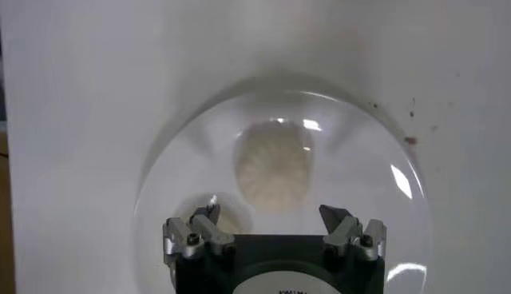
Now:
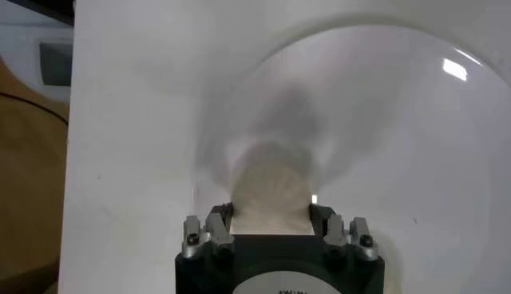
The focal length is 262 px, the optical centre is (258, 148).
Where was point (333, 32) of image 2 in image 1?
[240, 97]
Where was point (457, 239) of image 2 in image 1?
hidden
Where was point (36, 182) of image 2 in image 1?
out of view
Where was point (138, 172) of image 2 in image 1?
[84, 231]
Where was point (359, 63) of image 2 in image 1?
[268, 119]
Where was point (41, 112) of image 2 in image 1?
out of view
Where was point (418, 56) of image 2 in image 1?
[317, 109]
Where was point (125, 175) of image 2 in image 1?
[72, 235]
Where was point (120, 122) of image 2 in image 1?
[61, 188]
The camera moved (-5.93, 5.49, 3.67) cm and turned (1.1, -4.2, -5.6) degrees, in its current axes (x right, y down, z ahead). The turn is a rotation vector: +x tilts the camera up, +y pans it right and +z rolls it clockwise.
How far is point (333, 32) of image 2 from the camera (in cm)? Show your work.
Same point in image 1: (240, 97)
Lens distortion: small
Without the rotation = (240, 97) rotated by (-1.1, 4.2, 5.6) degrees = (264, 102)
Shift in y = 102 - 32 = 70 px
Pixels from centre = 102 - 148 = -46 px
Depth = (focal length * move down - pixels from centre * move ahead) / shift = (262 * 5.49 - (-46) * 3.67) / 70 = (1438.38 - (-168.82)) / 70 = 1607.2 / 70 = 23.0 cm
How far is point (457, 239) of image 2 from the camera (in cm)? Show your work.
Same point in image 1: hidden, so can't triangulate
Estimated depth: about 25.2 cm
